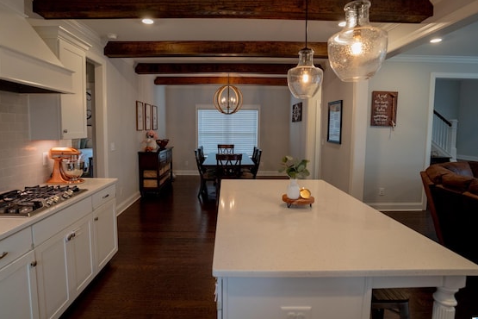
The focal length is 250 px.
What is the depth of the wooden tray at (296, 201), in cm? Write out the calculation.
Edge pixels: (282, 199), (314, 202)
Physical size ≈ 23.3 cm
Size in the image = √((314 - 282)² + (202 - 199)²) = 32 px
Depth = focal length · physical size / size in the image = 250 · 23.3 / 32 = 182.0 cm
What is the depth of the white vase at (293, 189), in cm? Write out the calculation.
Edge pixels: (293, 178), (292, 199)
Physical size ≈ 15.4 cm
Size in the image = √((293 - 292)² + (199 - 178)²) = 21 px
Depth = focal length · physical size / size in the image = 250 · 15.4 / 21 = 183.3 cm
